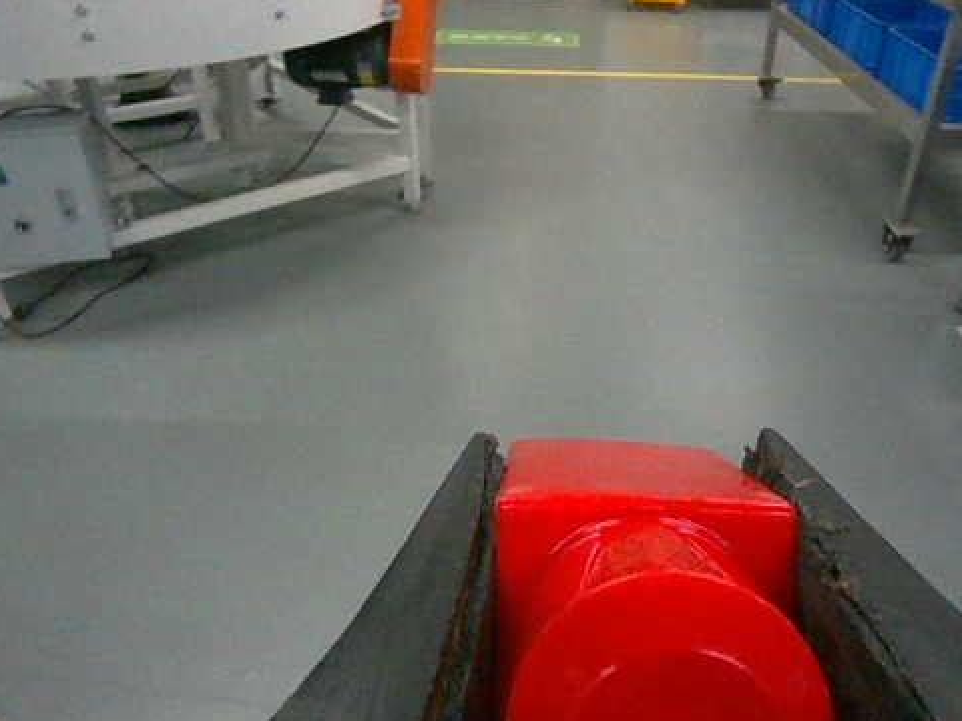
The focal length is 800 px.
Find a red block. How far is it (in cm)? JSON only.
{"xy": [640, 602], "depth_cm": 6.4}
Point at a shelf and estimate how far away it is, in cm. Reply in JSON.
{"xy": [925, 104], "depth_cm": 219.1}
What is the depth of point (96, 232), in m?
1.832
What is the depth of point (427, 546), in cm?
7.9
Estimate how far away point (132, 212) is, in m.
2.334
